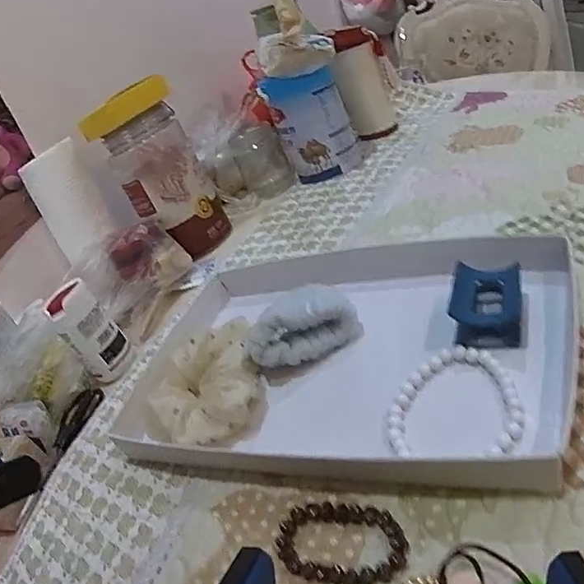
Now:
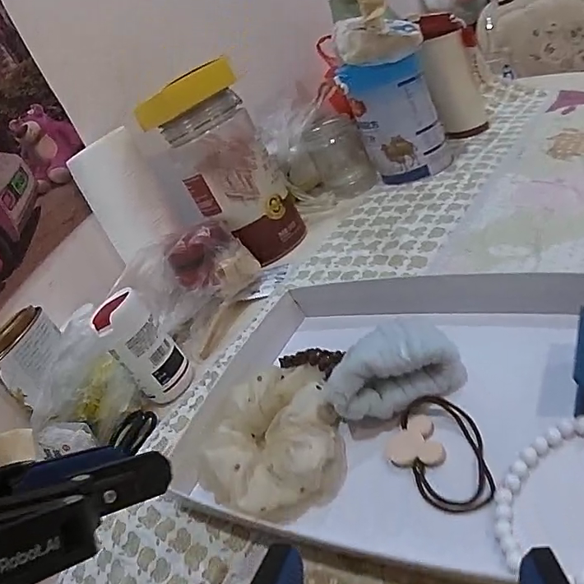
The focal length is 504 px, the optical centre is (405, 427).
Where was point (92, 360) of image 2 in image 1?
[45, 344]
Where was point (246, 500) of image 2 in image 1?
[184, 437]
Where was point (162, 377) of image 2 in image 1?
[108, 356]
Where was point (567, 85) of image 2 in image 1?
[475, 87]
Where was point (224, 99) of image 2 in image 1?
[159, 112]
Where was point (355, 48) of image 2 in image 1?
[275, 61]
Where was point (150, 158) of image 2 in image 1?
[92, 167]
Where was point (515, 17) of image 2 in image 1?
[432, 25]
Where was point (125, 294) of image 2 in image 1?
[75, 284]
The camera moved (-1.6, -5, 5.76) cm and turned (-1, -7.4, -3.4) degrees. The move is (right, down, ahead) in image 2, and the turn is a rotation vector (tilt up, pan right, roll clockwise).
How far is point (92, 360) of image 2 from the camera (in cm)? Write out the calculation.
Same point in image 1: (45, 344)
Lens distortion: too large to triangulate
Estimated depth ~ 41.8 cm
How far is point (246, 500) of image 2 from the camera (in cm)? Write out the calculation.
Same point in image 1: (184, 437)
Lens distortion: too large to triangulate
Estimated depth ~ 28.7 cm
